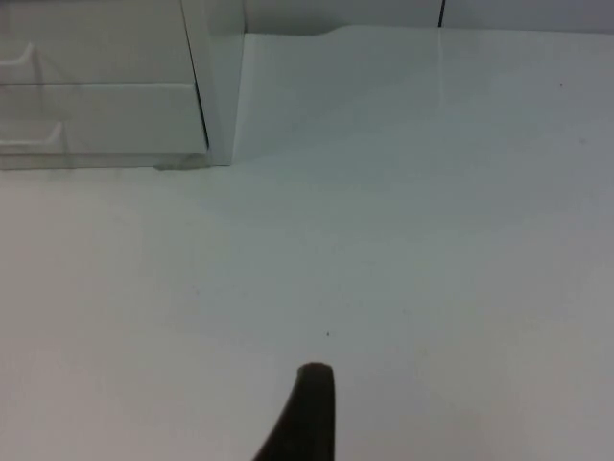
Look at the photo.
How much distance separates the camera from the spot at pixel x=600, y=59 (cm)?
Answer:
The spot at pixel x=600, y=59 lies at roughly 66cm from the camera.
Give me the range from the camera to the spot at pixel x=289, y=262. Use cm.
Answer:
Relative to the camera, the spot at pixel x=289, y=262 sits at a depth of 49cm.
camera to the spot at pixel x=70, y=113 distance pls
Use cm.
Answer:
The range from the camera to the spot at pixel x=70, y=113 is 51cm.
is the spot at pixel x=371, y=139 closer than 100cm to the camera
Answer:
Yes
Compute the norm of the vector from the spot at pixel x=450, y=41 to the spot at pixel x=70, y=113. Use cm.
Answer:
As the crow flies, the spot at pixel x=450, y=41 to the spot at pixel x=70, y=113 is 43cm.
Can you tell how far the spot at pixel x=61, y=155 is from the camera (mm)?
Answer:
In camera coordinates, the spot at pixel x=61, y=155 has a depth of 550mm.
